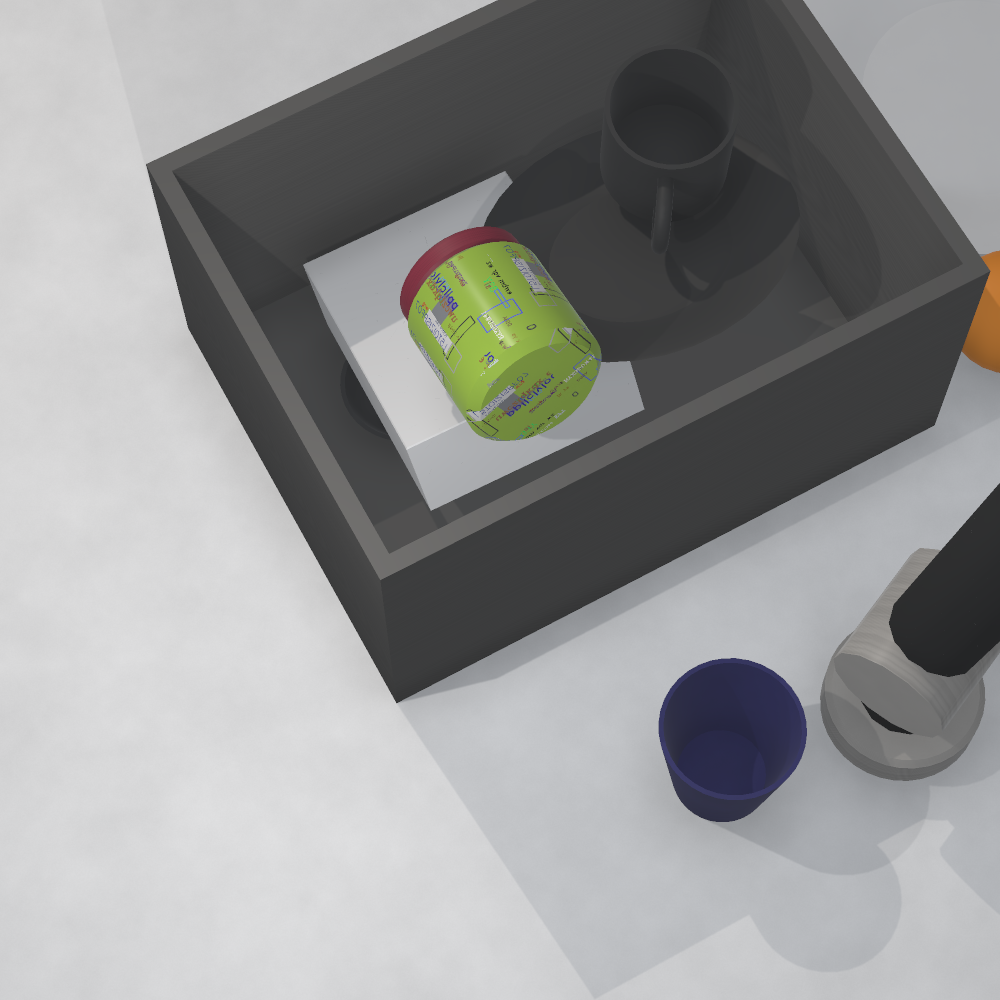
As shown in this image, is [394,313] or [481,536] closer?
[481,536]

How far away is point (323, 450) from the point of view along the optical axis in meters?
1.490

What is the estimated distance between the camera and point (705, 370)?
5.733 feet

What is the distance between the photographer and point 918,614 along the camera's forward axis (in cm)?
145.7

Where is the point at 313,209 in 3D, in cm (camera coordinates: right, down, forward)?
(-11.9, -18.6, 168.7)

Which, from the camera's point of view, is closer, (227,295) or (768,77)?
(227,295)

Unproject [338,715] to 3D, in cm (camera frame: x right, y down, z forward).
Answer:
(-10.2, 13.6, 166.1)

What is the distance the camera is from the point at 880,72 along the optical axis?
183.3 cm

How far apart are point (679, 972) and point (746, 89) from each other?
1.885 ft

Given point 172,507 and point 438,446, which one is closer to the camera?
point 438,446

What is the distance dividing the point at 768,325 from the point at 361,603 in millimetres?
361

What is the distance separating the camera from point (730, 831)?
163.1 centimetres

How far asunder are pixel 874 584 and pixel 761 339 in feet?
0.609

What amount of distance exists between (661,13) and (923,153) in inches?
9.05

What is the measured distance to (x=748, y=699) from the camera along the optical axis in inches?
63.29

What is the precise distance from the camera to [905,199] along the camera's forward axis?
1569mm

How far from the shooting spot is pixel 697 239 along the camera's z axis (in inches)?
64.05
